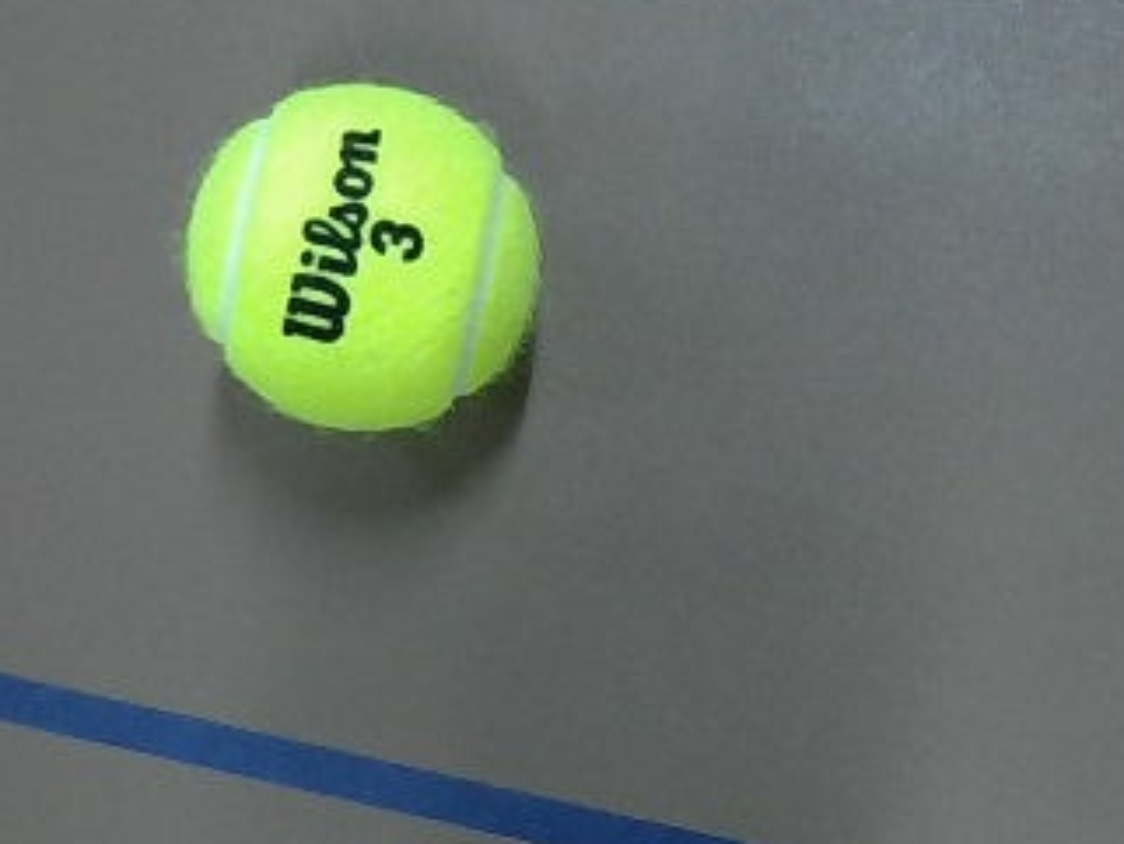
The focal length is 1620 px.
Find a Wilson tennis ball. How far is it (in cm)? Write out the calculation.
Pixel: (362, 239)
Opposite edges: (187, 257), (537, 257)
Span in the image = 537 - 187 = 350 px
Physical span ≈ 6.6 cm
Depth = focal length · physical span / span in the image = 1620 · 6.6 / 350 = 30.5 cm
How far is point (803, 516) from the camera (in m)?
0.350
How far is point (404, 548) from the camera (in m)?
0.355
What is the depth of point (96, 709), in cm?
35.6
